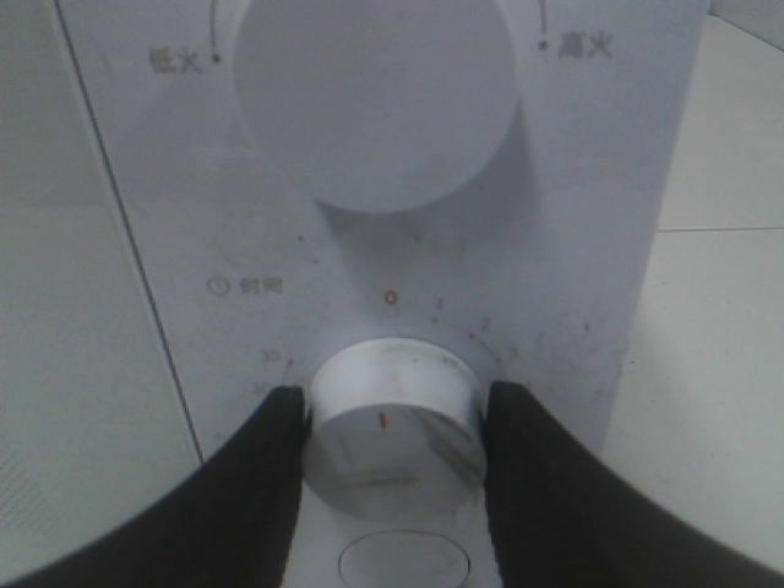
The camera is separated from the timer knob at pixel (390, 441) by 4.4 in.
